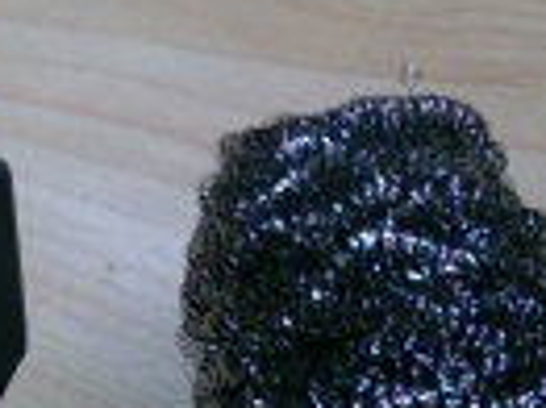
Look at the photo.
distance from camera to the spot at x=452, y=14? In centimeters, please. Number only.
19.4

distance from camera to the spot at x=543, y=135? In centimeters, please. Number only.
17.6

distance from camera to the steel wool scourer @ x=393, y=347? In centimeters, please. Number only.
9.9

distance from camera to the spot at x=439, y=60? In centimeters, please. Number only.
18.7

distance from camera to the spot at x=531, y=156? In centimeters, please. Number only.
17.4

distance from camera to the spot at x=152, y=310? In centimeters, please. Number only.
15.5

